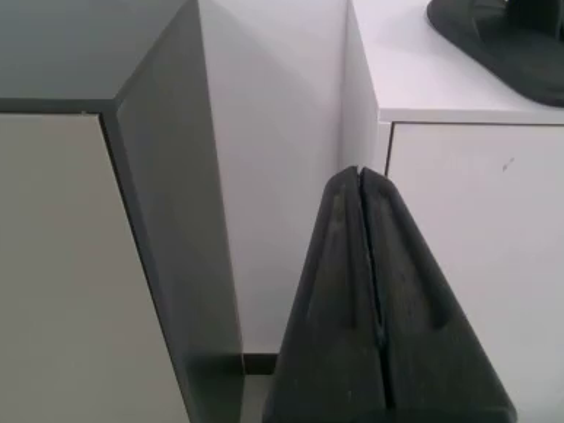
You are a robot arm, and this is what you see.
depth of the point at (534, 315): 42.2 cm
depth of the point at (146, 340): 46.4 cm
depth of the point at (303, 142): 61.1 cm
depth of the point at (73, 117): 31.2 cm
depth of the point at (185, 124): 47.4 cm
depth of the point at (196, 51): 50.2 cm
